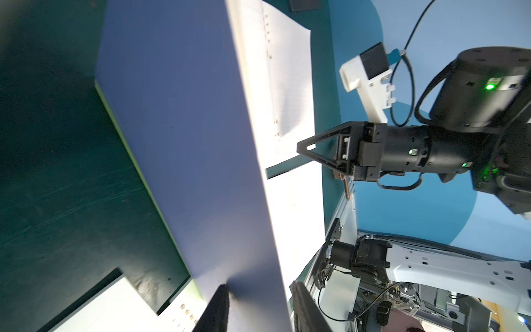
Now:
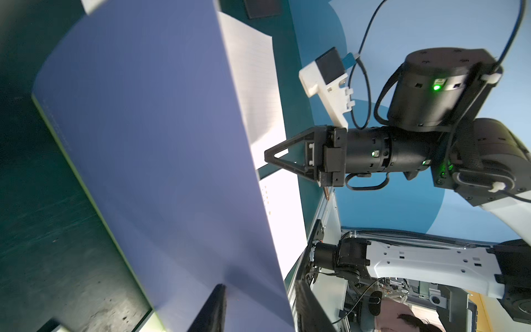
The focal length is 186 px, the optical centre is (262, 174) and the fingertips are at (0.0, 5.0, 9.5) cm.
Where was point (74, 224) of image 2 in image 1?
[138, 188]
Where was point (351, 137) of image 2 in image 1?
[389, 134]
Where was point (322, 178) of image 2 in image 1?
[356, 172]
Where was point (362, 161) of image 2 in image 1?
[398, 159]
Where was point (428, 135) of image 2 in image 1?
[473, 137]
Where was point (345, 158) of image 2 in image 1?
[382, 153]
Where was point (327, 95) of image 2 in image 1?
[368, 90]
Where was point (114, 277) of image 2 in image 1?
[163, 242]
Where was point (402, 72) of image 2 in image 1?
[451, 69]
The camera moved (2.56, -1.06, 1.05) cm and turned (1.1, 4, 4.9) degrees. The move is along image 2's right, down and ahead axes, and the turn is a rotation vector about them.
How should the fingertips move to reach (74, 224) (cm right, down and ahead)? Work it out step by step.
In image 1: (138, 188)
Lens distortion: small
With the camera's turn undone = (138, 188) rotated by (-1.1, -4, -4.9) degrees = (120, 204)
Parallax in x = 120 - 74 = 46 px
Pixels from centre = 120 - 262 = -142 px
Depth = (focal length × move right - pixels from centre × move ahead) / parallax = (186 × 2.56 - (-142) × 1.05) / 46 = (476.16 - (-149.1)) / 46 = 625.26 / 46 = 13.6 cm
Right of the camera ≈ -13.9 cm
Down from the camera ≈ 3.4 cm
Offset = (right, down, depth) - fingertips = (-13.9, 3.4, 13.6) - (0.0, 5.0, 9.5) = (-13.9, -1.6, 4.1) cm
Between the fingers? no
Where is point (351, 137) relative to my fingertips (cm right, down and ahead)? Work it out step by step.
In image 1: (389, 134)
Lens distortion: small
With the camera's turn undone = (389, 134) rotated by (-1.1, -4, -4.9) degrees = (367, 130)
Parallax in x = 367 - 351 = 16 px
Pixels from centre = 367 - 262 = 105 px
Depth = (focal length × move right - pixels from centre × move ahead) / parallax = (186 × 2.56 - 105 × 1.05) / 16 = (476.16 - 110.25) / 16 = 365.91 / 16 = 22.9 cm
Right of the camera ≈ 11.0 cm
Down from the camera ≈ -4.3 cm
Offset = (right, down, depth) - fingertips = (11.0, -4.3, 22.9) - (0.0, 5.0, 9.5) = (11.0, -9.3, 13.4) cm
Between the fingers? no
